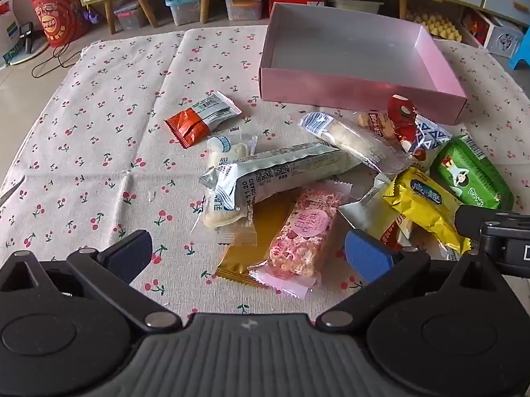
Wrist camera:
How long is the small red packet located at (193, 123) in actual size? Round it. Answer: Roughly 7 centimetres at its longest.
Where along the depth axis is the pink box, counting from the camera? Round it. Answer: 40 centimetres.
How distant is the pink box located at (323, 56) from the small red packet located at (193, 123)? Round it. Answer: roughly 22 centimetres
